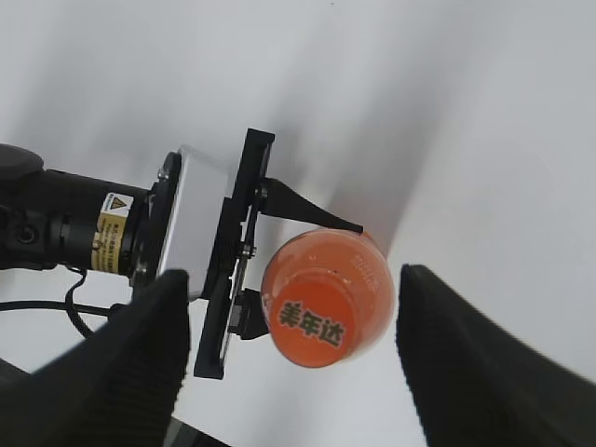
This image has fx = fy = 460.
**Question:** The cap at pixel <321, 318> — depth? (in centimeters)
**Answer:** It's 14.5 centimeters away.

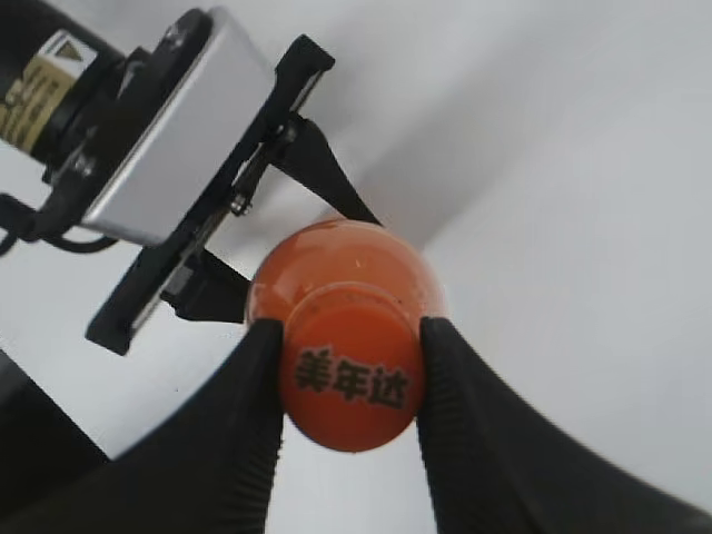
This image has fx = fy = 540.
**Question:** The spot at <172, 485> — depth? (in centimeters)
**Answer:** It's 6.4 centimeters away.

